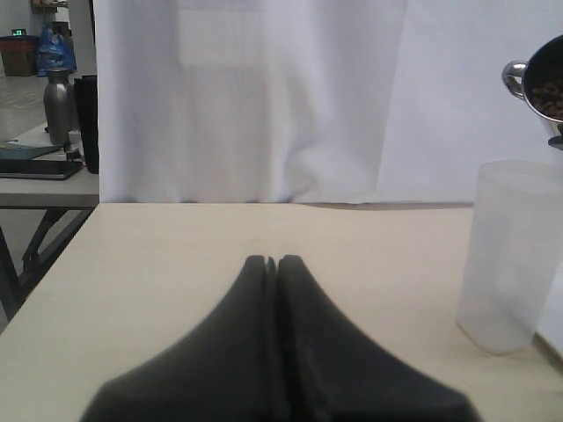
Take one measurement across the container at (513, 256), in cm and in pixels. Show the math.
Real size ≈ 17.1 cm
Edge pixels: (499, 353), (528, 161)
Size in pixels = √((528 − 499)² + (353 − 161)²) = 194 px
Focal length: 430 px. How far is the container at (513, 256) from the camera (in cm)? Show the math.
Distance = focal length × real size ÷ size in pixels = 430 × 17.1 ÷ 194 = 37.9 cm
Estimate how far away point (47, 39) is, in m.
3.212
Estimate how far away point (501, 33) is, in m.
0.598
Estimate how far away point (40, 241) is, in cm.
79.9
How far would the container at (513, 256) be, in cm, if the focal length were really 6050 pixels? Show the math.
Distance = focal length × real size ÷ size in pixels = 6050 × 17.1 ÷ 194 = 533.3 cm
